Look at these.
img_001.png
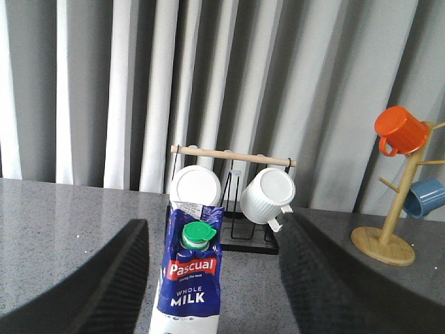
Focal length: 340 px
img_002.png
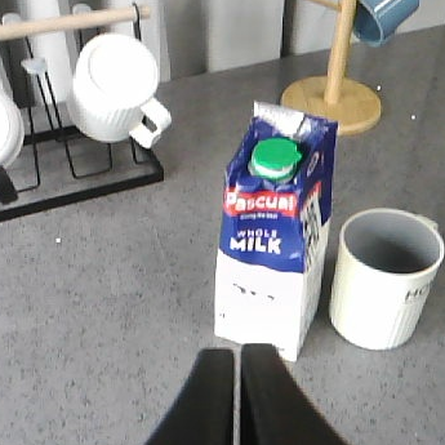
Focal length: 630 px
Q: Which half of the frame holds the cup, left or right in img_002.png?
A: right
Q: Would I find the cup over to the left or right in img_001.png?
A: right
